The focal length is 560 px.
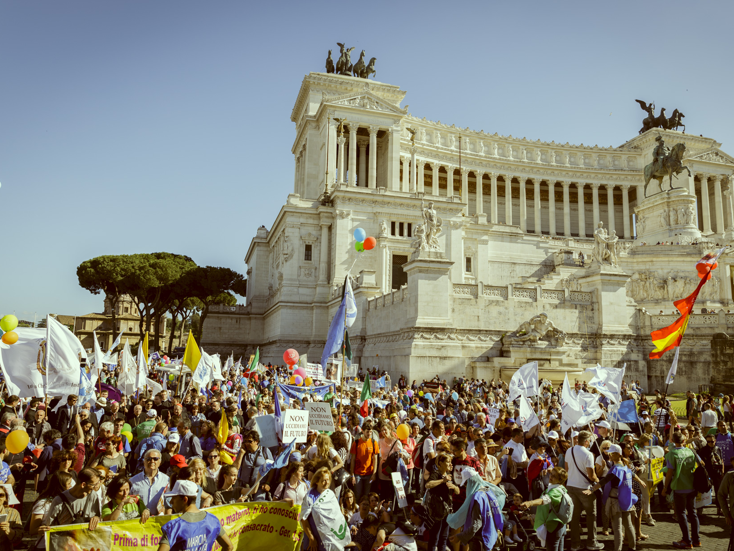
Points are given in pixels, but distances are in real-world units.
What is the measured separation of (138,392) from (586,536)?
1412 cm

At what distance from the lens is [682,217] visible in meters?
54.0

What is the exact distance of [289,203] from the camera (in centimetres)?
5126

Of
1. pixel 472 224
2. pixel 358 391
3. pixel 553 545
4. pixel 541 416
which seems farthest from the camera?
pixel 472 224

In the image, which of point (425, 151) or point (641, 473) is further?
point (425, 151)

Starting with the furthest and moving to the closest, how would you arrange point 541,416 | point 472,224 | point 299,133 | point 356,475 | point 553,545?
point 299,133 > point 472,224 > point 541,416 > point 356,475 > point 553,545

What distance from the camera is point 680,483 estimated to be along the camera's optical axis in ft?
30.0

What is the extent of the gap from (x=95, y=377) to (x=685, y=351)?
2869 cm

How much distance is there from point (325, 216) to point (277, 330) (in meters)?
11.0

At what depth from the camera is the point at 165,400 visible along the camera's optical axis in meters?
15.2

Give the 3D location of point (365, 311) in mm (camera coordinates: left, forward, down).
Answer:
(101, 37301, 2366)

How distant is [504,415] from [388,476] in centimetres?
564

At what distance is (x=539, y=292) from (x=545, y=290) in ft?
2.42

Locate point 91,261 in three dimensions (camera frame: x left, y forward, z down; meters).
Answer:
(28.78, 59.90, -1.46)

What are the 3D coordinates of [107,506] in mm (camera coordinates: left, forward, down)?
(3060, 6738, 2716)

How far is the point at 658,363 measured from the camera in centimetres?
2989

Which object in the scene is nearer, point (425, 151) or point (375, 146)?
point (375, 146)

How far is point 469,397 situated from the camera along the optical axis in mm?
21708

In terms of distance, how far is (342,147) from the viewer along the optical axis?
59.1 meters

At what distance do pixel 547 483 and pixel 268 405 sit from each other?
741 centimetres

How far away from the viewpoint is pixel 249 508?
672cm

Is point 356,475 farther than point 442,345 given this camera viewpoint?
No

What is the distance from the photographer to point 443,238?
5082cm
